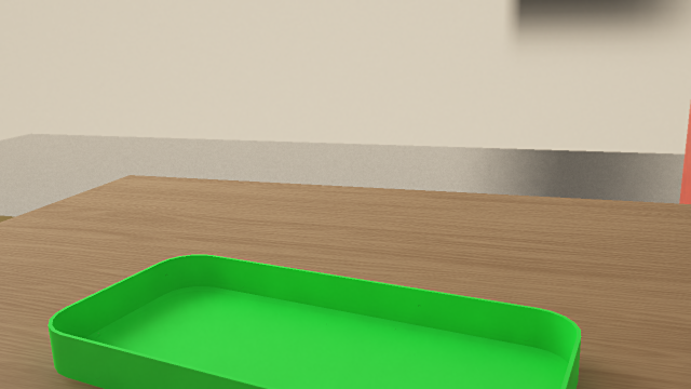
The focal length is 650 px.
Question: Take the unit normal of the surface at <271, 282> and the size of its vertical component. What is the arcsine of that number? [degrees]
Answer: about 0°

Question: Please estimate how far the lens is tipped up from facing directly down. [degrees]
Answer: about 75°

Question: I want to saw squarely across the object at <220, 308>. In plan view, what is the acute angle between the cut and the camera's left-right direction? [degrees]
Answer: about 63°

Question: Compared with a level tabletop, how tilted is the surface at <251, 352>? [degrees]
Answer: about 0°

